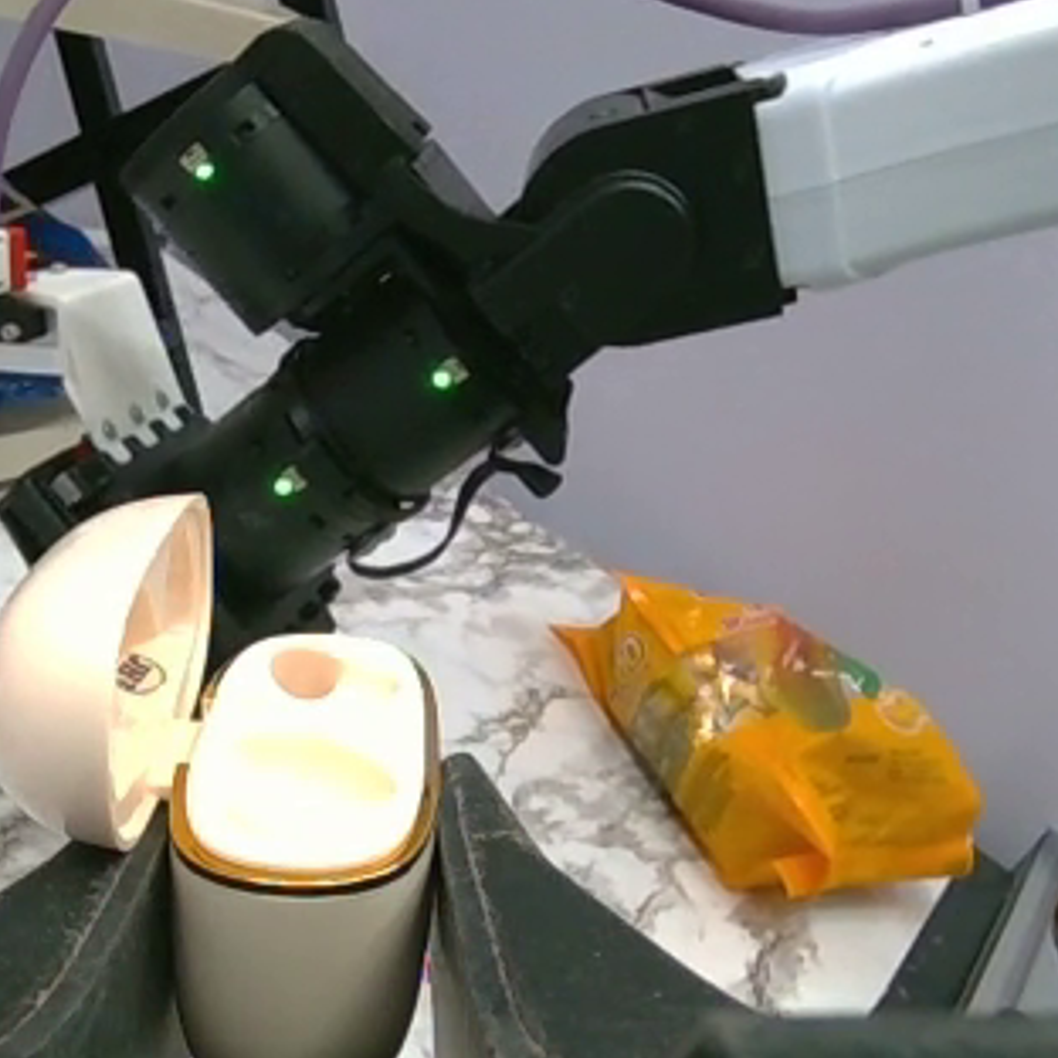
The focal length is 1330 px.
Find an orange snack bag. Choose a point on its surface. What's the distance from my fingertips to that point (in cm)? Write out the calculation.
Where the fingertips would meet: pixel (314, 787), depth: about 14.9 cm
Orange snack bag: pixel (771, 757), depth: about 58.9 cm
Forward = object depth - fingertip depth = 58.9 - 14.9 = 44.0 cm
Right of the fingertips: about 18.4 cm
Down from the fingertips: about 4.3 cm
Distance = sqrt(forward^2 + right^2 + down^2) = sqrt(44.0^2 + 18.4^2 + 4.3^2) = 47.9 cm
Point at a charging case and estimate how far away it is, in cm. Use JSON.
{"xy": [300, 927], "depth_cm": 9.6}
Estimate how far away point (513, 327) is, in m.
0.342
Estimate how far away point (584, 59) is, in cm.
81.6
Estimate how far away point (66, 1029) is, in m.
0.076
